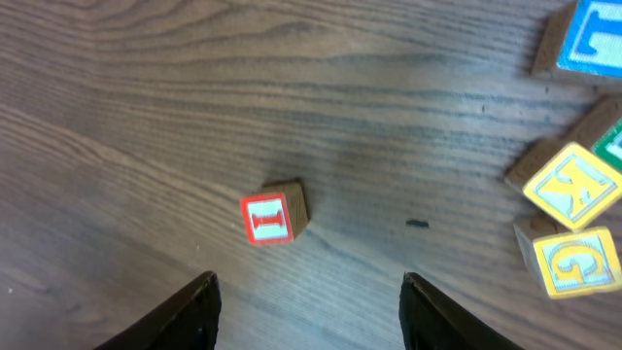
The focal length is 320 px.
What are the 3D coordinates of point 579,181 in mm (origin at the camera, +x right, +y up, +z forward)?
(119, -3, 136)

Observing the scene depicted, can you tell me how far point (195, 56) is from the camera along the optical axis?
21.4cm

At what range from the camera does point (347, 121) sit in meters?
0.192

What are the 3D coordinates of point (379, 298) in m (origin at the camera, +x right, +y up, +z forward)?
(0.047, -0.082, 0.206)

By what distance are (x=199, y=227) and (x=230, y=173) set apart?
0.173 feet

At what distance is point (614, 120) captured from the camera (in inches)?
5.25

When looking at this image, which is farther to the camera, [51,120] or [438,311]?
[51,120]

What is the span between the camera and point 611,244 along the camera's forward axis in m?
0.136

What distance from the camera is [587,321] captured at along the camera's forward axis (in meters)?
0.171

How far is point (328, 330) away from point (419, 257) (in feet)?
0.279

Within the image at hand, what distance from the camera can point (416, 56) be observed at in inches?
6.86

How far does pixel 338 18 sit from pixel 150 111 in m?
0.151

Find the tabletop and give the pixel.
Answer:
(146, 97)

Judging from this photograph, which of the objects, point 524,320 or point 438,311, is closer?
point 438,311

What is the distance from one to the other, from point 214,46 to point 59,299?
11.52 inches

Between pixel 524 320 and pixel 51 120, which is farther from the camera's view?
pixel 51 120

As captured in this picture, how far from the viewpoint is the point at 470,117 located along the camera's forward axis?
0.563 feet

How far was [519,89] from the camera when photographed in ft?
0.533

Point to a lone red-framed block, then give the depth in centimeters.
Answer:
(267, 219), 18.5 centimeters
